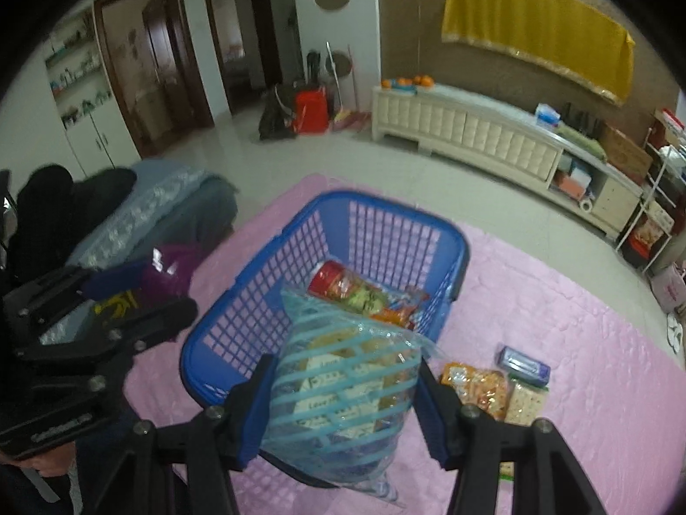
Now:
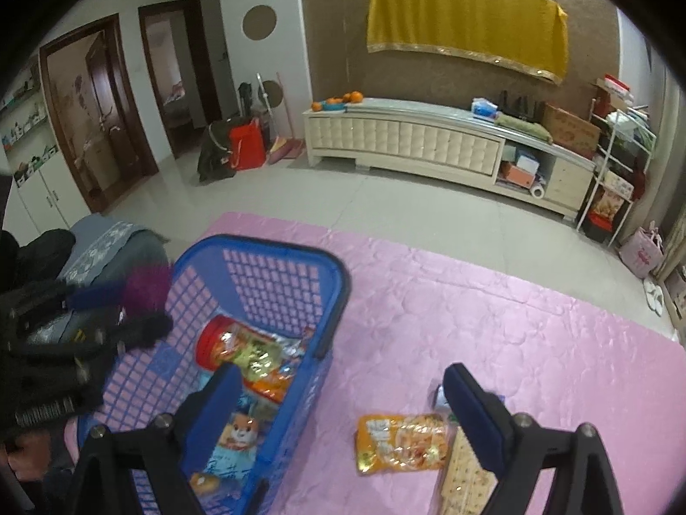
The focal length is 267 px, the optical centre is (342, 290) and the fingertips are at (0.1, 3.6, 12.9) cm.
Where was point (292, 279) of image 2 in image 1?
[412, 238]
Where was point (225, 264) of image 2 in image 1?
[348, 216]
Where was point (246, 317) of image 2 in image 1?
[347, 267]
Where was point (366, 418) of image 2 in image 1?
[450, 365]
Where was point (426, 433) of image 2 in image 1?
[491, 384]
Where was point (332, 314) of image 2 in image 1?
[459, 270]
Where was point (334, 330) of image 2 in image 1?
[461, 282]
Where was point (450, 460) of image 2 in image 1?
[507, 411]
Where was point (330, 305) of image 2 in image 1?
[458, 263]
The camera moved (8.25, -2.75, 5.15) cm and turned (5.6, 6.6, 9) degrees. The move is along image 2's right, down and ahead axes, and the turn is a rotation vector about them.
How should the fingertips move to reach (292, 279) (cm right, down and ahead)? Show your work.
In image 1: (412, 238)
Lens distortion: small
Corrected for the turn = (412, 238) rotated by (-5.6, -6.6, -9) degrees = (373, 258)
Parallax in x = 373 - 292 = 81 px
Pixels from centre = 373 - 342 = 31 px
Depth = (focal length * move right - pixels from centre * move ahead) / parallax = (267 * 8.25 - 31 * 5.15) / 81 = (2202.75 - 159.65) / 81 = 2043.1 / 81 = 25.2 cm
Right of the camera = (x - centre x) * depth / focal length = (292 - 342) * 25.2 / 267 = -4.7 cm
Down from the camera = (y - centre y) * depth / focal length = (279 - 290) * 25.2 / 267 = -1.0 cm
Offset = (right, down, depth) - fingertips = (-4.7, -1.0, 25.2) - (0.1, 3.6, 12.9) = (-4.8, -4.6, 12.3) cm
Between the fingers? no
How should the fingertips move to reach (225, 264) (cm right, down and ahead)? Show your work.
In image 1: (348, 216)
Lens distortion: too large to triangulate
Depth ≈ 26.2 cm
Right of the camera ≈ -12.4 cm
Down from the camera ≈ -2.7 cm
Offset = (right, down, depth) - fingertips = (-12.4, -2.7, 26.2) - (0.1, 3.6, 12.9) = (-12.5, -6.3, 13.3) cm
Between the fingers? no
